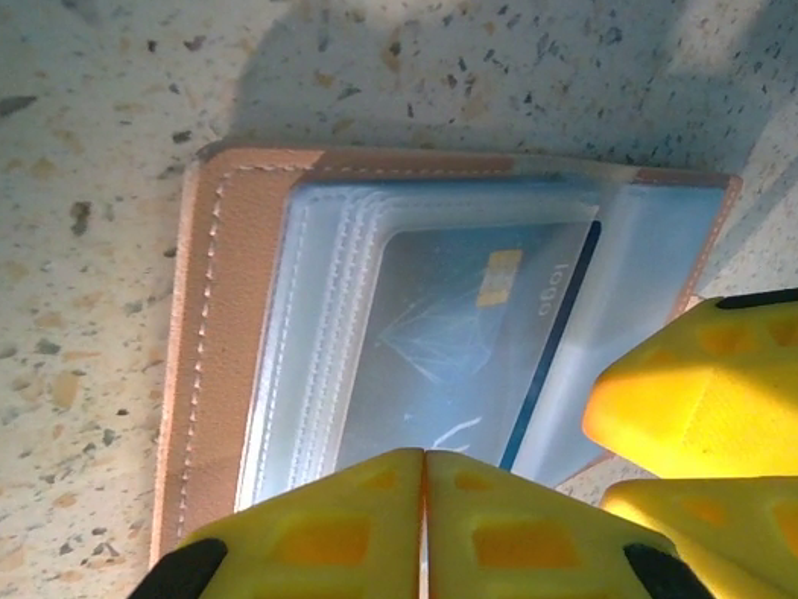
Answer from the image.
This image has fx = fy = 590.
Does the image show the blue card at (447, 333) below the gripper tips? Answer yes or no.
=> No
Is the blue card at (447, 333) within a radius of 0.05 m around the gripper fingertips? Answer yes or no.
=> Yes
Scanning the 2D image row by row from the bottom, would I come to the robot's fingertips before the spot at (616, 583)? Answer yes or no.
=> No
